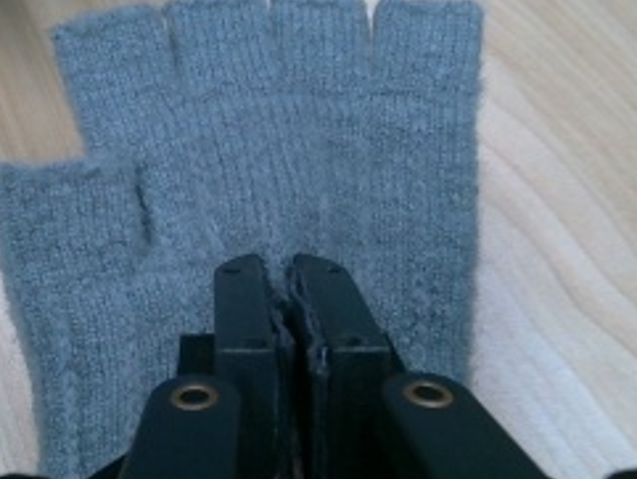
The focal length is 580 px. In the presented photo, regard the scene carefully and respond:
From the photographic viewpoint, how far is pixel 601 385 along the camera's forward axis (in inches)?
7.30

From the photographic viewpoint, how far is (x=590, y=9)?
0.240 metres

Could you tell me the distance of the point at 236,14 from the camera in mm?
118

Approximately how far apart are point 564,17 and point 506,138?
0.200 ft

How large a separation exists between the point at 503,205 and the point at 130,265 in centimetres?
14.3

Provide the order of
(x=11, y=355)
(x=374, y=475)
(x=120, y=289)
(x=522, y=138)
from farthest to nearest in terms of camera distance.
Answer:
(x=522, y=138) > (x=11, y=355) > (x=120, y=289) > (x=374, y=475)

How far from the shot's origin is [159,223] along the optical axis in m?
0.103

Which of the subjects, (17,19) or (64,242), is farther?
(17,19)

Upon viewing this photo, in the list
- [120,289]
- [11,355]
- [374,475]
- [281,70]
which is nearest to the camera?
[374,475]

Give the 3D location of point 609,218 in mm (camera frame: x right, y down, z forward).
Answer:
(95, -7, 207)

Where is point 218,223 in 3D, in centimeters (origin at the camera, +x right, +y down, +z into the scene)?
(-1.9, -0.3, 10.7)

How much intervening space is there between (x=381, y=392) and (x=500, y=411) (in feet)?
0.401

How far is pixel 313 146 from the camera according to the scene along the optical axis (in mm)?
118

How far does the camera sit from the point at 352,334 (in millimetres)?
78

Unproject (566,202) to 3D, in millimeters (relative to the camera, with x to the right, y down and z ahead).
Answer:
(82, -12, 207)

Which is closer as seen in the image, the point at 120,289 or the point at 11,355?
the point at 120,289

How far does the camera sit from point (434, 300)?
0.389 feet

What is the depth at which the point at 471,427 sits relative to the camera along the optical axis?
0.066 m

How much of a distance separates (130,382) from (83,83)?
0.059m

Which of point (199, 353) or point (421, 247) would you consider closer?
point (199, 353)

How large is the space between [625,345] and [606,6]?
13.2 centimetres

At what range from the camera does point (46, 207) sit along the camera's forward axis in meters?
0.099
